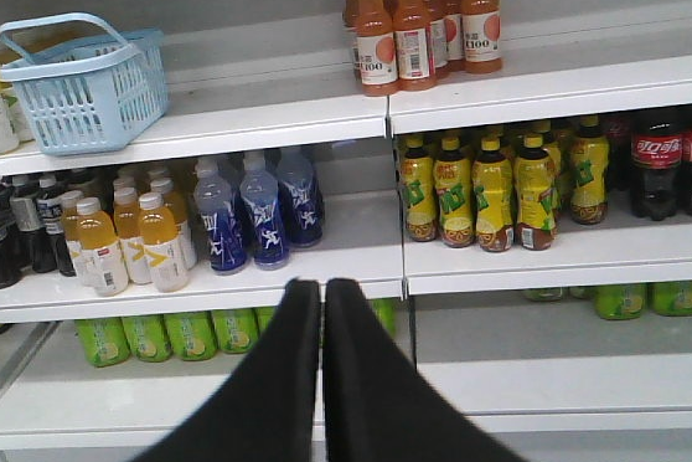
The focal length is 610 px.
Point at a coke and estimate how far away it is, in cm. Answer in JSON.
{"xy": [657, 139], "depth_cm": 104.6}
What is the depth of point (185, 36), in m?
1.30
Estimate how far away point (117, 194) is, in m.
1.12
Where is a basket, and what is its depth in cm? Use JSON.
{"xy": [89, 91], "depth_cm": 93.8}
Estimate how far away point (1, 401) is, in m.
1.31
